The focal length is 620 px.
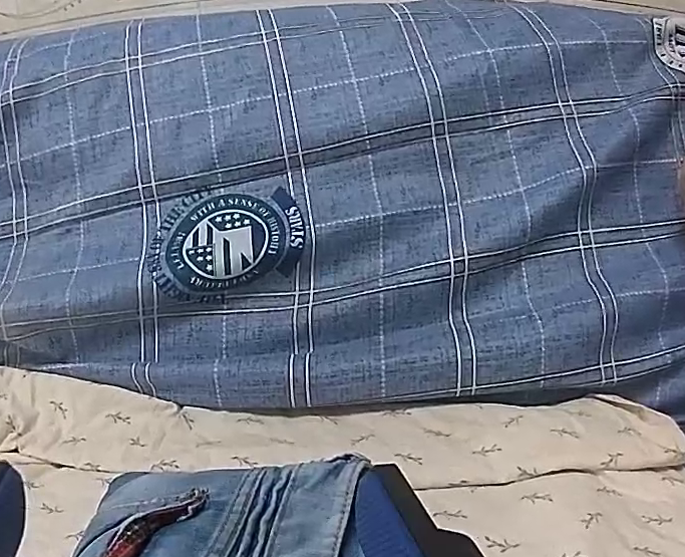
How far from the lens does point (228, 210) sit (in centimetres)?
62.1

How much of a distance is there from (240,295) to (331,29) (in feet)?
1.04

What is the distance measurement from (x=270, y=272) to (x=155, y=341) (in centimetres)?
13.7

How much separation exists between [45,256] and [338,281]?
31.1 cm

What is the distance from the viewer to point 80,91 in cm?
62.4

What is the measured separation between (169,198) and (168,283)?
0.10 meters

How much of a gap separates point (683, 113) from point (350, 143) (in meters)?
0.41

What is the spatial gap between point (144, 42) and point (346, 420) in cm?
47.0

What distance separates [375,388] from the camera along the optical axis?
56.5cm

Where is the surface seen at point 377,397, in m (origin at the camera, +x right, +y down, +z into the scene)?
(0.035, 0.110, 0.569)

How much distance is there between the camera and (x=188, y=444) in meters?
0.54

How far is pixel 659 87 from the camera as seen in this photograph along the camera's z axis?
2.097 ft

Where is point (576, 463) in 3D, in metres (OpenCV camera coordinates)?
(0.201, 0.146, 0.473)

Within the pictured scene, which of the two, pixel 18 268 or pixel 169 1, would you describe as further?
pixel 169 1

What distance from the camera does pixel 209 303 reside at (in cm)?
60.0

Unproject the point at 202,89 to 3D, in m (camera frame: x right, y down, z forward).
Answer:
(-0.144, -0.205, 0.631)

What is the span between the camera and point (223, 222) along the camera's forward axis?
0.61 metres

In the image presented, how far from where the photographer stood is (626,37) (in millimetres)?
653

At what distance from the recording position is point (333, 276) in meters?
0.61

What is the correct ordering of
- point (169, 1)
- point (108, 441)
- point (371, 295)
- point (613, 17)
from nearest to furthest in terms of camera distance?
point (108, 441), point (371, 295), point (613, 17), point (169, 1)

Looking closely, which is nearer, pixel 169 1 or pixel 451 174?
pixel 451 174

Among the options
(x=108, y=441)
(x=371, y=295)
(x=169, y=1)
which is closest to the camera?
(x=108, y=441)

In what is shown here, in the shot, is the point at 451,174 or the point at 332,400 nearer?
the point at 332,400
